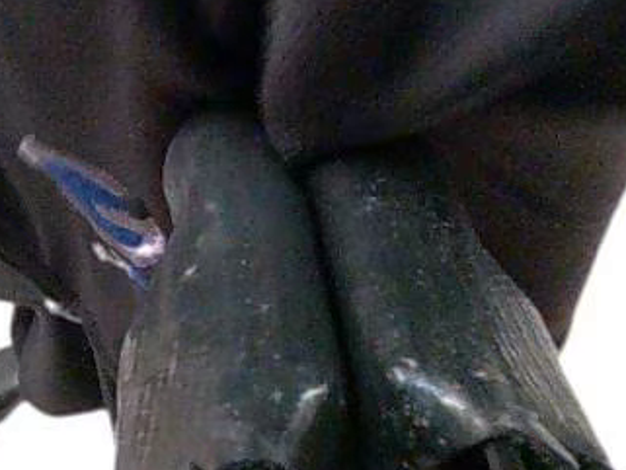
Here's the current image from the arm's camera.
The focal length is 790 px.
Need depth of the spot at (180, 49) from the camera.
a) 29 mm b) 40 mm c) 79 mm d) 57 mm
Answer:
c) 79 mm
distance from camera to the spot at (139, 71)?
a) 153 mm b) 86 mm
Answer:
b) 86 mm
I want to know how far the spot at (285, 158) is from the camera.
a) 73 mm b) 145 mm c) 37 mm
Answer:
a) 73 mm
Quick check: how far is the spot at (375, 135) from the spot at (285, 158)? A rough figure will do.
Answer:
8 mm
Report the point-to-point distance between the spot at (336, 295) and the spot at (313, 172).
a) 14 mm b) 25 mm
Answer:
a) 14 mm
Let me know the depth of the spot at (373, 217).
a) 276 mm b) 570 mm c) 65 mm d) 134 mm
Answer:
c) 65 mm
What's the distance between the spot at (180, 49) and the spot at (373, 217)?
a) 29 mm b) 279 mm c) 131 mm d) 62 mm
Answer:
a) 29 mm
